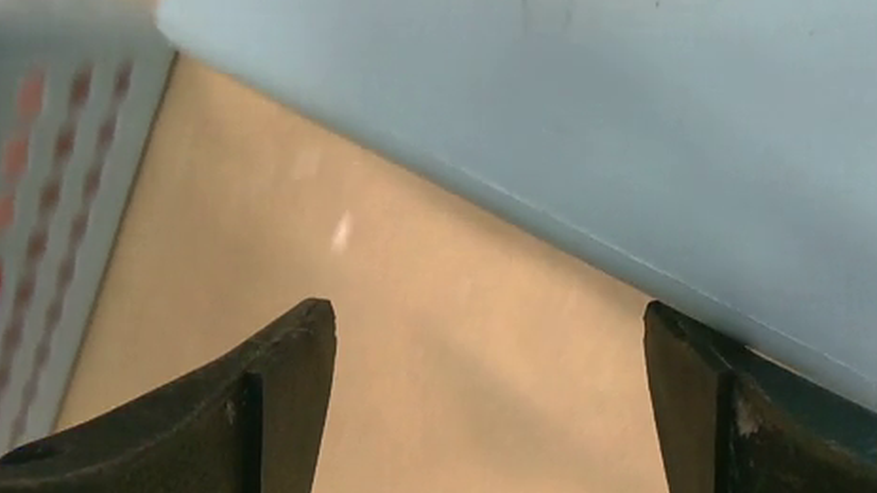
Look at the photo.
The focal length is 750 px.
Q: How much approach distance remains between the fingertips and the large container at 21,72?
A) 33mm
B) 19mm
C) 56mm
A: A
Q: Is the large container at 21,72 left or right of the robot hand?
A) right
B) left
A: B
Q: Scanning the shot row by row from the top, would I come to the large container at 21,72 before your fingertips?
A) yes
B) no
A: A
